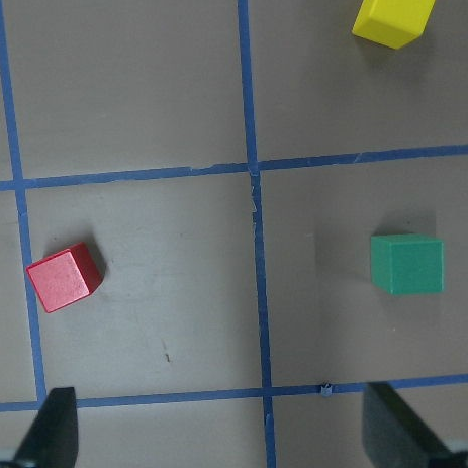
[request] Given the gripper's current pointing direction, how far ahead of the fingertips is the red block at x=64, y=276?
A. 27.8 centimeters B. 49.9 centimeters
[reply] A
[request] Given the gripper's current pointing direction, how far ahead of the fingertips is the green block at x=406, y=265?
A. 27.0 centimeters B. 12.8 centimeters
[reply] A
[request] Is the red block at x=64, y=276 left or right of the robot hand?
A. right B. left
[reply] B
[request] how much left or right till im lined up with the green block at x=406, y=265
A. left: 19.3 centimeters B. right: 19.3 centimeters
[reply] B
